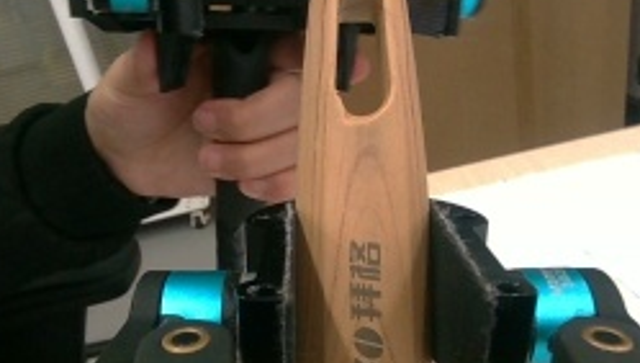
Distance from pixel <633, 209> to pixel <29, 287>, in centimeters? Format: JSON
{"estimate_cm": 46.6}
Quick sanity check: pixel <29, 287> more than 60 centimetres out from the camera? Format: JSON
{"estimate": false}
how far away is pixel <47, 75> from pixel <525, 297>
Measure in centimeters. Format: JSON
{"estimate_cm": 268.6}
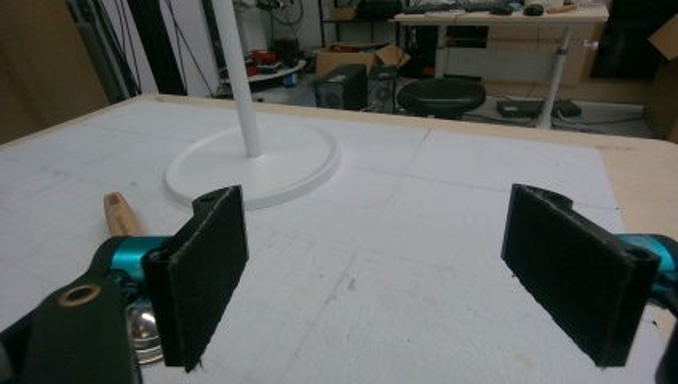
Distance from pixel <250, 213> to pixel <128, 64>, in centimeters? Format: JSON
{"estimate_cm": 139.1}
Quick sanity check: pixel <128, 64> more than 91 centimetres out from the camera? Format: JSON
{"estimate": true}
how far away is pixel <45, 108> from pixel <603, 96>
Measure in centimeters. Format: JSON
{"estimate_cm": 309.3}
